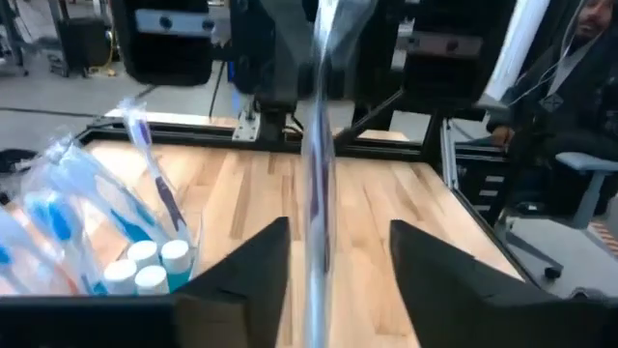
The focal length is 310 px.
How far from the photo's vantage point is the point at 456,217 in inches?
22.27

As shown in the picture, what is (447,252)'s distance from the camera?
0.259 feet

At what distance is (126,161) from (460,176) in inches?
29.18

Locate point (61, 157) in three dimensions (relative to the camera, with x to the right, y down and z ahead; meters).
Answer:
(-0.209, -0.016, 0.258)

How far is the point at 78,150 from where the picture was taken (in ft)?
0.90

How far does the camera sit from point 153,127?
695 mm

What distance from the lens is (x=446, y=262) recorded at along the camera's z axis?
7.3cm

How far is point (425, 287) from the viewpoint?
0.262 feet

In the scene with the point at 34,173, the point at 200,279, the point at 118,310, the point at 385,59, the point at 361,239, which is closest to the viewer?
the point at 118,310

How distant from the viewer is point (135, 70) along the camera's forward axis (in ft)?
0.49

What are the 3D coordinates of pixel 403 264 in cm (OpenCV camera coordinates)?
(2.7, 2.6, 9.3)

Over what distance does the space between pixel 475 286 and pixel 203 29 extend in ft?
0.50

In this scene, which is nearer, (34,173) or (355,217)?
(34,173)

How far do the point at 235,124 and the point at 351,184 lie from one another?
34.2cm

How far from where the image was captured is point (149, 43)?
0.484ft

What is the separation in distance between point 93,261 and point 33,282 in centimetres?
3.3

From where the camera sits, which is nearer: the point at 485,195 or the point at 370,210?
the point at 370,210

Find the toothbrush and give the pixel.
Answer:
[318,184]
